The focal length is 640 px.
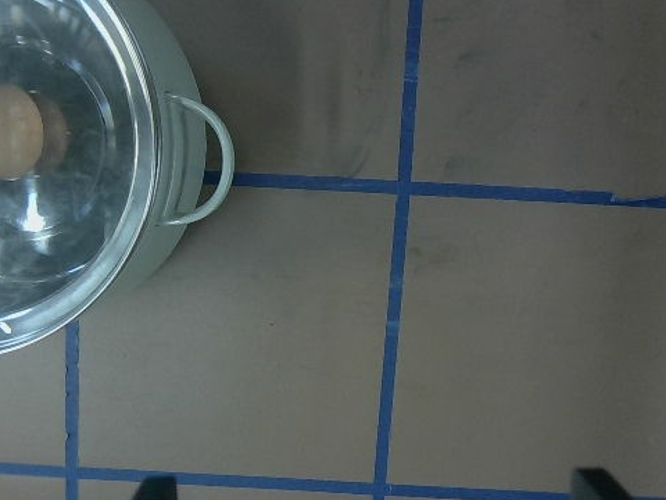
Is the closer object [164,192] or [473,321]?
[164,192]

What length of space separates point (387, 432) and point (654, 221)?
0.254 m

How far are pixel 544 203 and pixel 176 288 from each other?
279mm

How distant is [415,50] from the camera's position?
454mm

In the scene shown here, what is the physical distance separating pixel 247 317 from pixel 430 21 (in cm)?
25.2

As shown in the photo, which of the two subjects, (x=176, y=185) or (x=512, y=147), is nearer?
(x=176, y=185)

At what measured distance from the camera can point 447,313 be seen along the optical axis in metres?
0.485

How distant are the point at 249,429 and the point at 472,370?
17.8 centimetres

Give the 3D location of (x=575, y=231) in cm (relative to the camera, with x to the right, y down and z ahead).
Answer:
(17.8, -1.4, 47.5)

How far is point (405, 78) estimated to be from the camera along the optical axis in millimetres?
457

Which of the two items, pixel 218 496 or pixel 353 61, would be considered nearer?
pixel 353 61

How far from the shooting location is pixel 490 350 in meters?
0.489

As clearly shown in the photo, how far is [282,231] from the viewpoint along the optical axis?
474 mm

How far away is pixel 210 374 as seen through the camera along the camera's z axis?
0.492 metres

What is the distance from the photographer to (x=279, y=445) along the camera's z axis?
1.644ft

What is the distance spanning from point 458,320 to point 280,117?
200mm

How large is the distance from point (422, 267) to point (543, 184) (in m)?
0.106

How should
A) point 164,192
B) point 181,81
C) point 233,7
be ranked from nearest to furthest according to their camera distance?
point 164,192, point 181,81, point 233,7

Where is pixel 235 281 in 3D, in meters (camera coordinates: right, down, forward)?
(-0.073, 0.023, 0.480)

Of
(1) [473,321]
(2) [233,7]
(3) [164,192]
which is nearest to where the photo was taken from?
(3) [164,192]

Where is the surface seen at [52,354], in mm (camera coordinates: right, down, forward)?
(-215, 80, 489)

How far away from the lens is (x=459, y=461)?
1.652ft

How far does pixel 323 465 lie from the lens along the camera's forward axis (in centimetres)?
50.4
